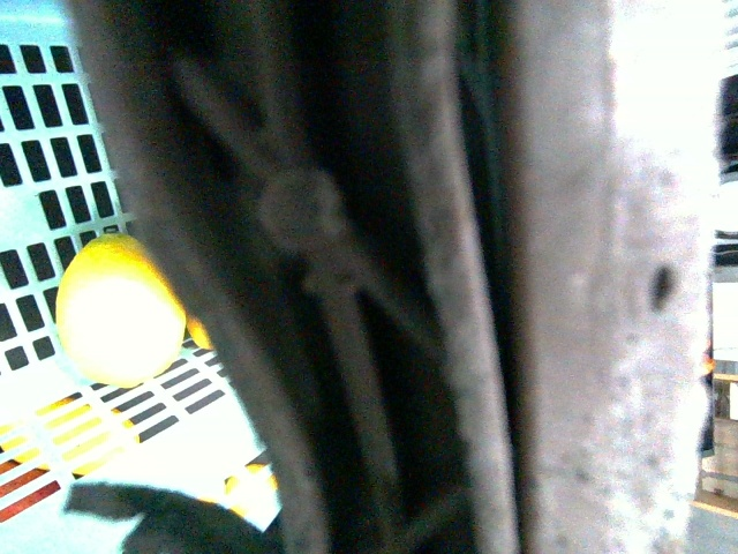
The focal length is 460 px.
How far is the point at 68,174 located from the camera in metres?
0.257

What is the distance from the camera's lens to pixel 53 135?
24.8cm

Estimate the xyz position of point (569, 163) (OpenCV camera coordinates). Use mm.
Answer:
(26, -16, 60)

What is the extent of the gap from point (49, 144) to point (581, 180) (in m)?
0.282

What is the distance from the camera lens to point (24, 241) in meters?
0.246

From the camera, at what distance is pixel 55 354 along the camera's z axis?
0.860 ft

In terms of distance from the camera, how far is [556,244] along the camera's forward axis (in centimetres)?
6.5

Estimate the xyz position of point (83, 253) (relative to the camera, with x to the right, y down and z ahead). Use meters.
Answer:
(-0.140, -0.015, 0.225)

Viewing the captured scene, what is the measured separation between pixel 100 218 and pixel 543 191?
279 mm

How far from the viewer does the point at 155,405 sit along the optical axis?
257 millimetres

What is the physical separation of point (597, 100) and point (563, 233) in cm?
1.7

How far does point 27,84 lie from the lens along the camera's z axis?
0.778 ft

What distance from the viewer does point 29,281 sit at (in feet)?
0.821

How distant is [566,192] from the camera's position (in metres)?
0.061

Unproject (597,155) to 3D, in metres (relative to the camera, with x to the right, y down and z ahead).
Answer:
(0.030, -0.017, 0.059)
